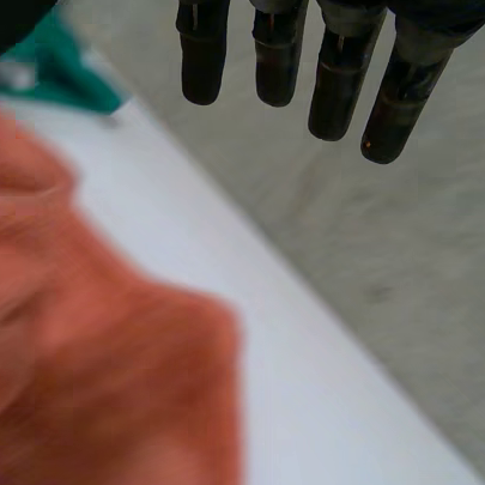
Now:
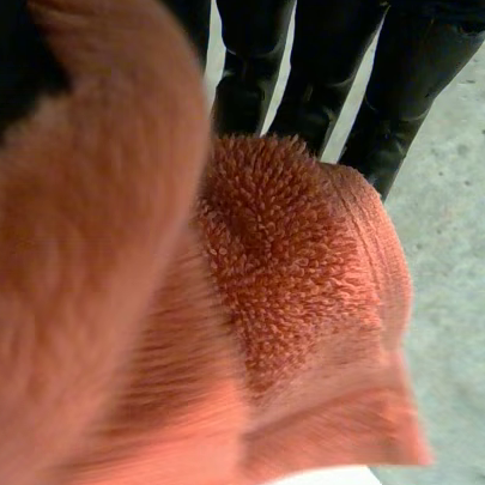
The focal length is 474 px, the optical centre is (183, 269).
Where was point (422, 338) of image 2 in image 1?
[457, 267]
